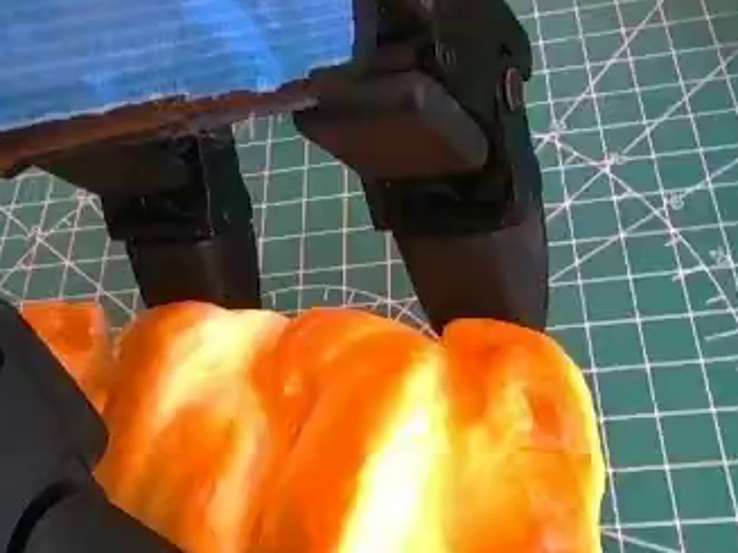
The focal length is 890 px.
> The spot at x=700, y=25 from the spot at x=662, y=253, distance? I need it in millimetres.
64 millimetres.
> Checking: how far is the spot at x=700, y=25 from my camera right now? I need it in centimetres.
20.8 centimetres.
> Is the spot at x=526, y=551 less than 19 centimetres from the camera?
Yes.
